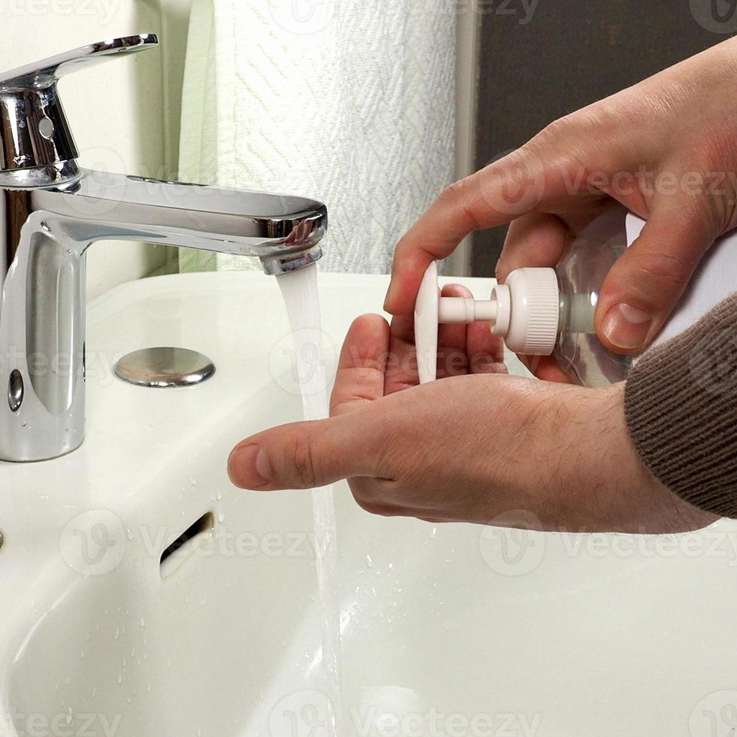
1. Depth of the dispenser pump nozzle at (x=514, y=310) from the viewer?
Roughly 63.4 cm
